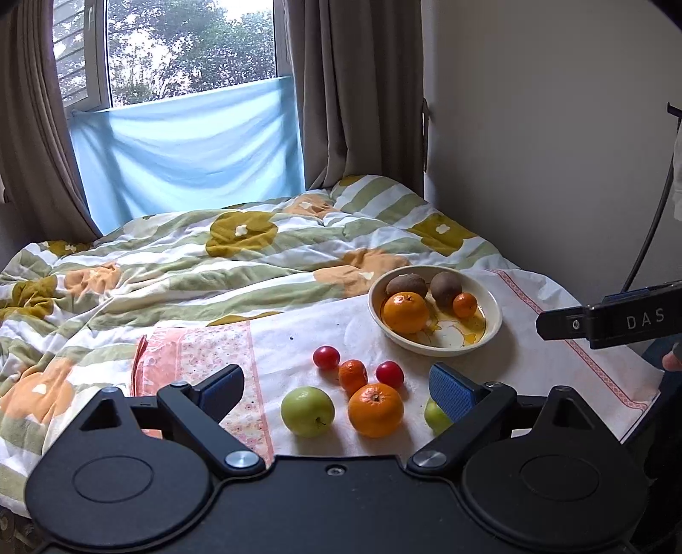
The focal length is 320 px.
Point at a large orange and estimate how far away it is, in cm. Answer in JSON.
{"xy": [375, 408], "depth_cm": 30.1}
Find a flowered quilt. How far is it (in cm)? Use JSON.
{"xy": [76, 306], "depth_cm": 78.2}
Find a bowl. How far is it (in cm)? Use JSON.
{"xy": [446, 335], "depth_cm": 42.9}
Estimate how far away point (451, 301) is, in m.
0.46
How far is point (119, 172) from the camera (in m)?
1.23
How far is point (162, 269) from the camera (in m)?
0.92
